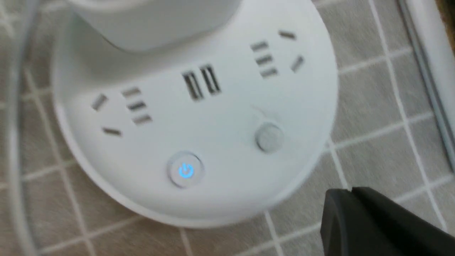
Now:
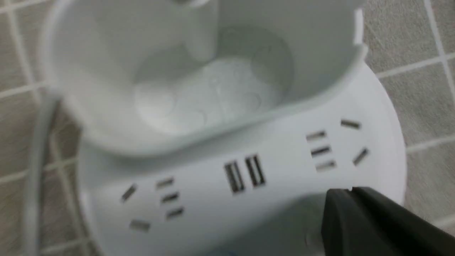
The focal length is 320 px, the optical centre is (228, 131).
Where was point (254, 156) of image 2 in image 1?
[208, 67]
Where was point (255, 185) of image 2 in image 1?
[211, 92]
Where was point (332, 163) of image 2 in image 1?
[274, 70]
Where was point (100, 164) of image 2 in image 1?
[73, 78]
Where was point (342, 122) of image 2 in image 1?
[280, 33]
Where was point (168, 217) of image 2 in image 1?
[137, 123]
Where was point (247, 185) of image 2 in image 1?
[205, 92]
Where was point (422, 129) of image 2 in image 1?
[353, 51]
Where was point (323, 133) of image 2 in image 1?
[265, 44]
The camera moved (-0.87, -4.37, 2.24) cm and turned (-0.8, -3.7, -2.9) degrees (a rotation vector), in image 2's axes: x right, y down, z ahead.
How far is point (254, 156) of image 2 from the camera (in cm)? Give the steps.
Match in image 1: (208, 67)
Lens distortion: small
With the camera's turn undone = (208, 67) rotated by (0.8, 3.7, 2.9) degrees = (232, 62)
Shift in y = 62 - 156 = -94 px
Pixels from centre = 62 - 131 = -69 px
Depth = (focal length * move down - pixels from centre * move ahead) / shift = (320 * (-4.37) - (-69) * 2.24) / (-94) = (-1398.4 - (-154.56)) / (-94) = -1243.84 / (-94) = 13.2 cm
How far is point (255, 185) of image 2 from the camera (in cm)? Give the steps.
Match in image 1: (211, 92)
Lens distortion: small
With the camera's turn undone = (211, 92) rotated by (0.8, 3.7, 2.9) degrees = (234, 87)
Shift in y = 87 - 185 = -98 px
Pixels from centre = 87 - 131 = -44 px
Depth = (focal length * move down - pixels from centre * move ahead) / shift = (320 * (-4.37) - (-44) * 2.24) / (-98) = (-1398.4 - (-98.56)) / (-98) = -1299.84 / (-98) = 13.3 cm
